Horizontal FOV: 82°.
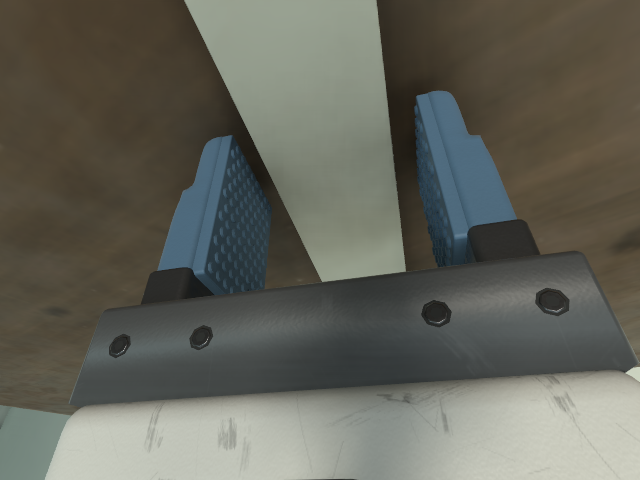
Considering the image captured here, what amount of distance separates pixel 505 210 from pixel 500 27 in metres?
0.059

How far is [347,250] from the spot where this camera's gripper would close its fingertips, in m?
0.043

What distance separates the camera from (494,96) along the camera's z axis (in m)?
0.120

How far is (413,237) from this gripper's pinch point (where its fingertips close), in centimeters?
7.4

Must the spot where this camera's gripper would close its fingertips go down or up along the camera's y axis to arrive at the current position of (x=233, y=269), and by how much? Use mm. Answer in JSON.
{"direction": "down", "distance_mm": 36}

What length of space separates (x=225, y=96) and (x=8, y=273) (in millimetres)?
185

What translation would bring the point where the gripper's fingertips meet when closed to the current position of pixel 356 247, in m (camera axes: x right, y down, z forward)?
(0.011, 0.031, 0.026)

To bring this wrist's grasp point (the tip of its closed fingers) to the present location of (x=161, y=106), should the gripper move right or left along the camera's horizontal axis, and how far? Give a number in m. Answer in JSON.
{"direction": "left", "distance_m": 0.057}

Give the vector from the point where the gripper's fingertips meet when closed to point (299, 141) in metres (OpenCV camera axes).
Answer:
(-0.010, -0.001, -0.019)

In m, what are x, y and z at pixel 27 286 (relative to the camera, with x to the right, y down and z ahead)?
(-0.177, 0.028, 0.223)

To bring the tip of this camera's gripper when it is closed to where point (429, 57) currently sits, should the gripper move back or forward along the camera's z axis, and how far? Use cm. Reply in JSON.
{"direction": "back", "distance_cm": 1.9}

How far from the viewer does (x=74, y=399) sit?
0.226 feet

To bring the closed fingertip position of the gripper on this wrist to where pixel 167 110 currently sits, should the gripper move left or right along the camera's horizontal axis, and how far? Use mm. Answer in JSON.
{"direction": "left", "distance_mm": 55}

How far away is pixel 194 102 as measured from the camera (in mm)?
121

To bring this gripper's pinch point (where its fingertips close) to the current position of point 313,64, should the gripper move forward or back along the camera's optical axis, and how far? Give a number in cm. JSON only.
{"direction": "back", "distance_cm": 3.8}

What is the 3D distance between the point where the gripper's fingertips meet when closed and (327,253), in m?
0.045

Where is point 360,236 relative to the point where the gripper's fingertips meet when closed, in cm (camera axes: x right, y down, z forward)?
(1.2, 2.6, 2.0)

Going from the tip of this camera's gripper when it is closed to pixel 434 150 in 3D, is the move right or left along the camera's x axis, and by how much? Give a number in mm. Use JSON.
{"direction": "right", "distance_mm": 25}

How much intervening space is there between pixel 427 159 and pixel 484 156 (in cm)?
1.7

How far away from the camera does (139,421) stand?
0.205ft
